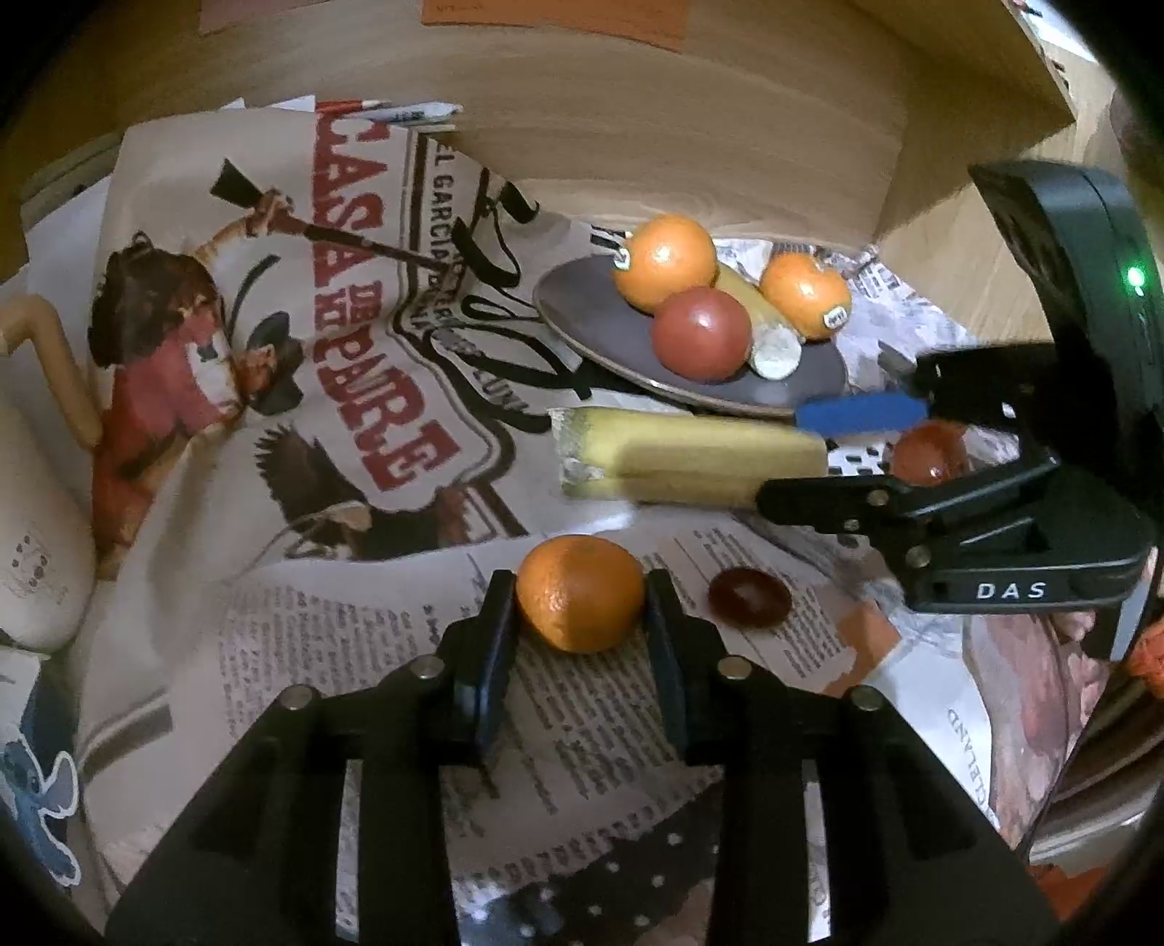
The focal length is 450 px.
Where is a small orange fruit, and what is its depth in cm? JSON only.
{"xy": [580, 586], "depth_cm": 10.3}
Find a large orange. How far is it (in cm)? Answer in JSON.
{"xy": [810, 293], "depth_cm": 22.9}
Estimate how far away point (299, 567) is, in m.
0.121
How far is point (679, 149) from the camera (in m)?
0.311
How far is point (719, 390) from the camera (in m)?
0.218
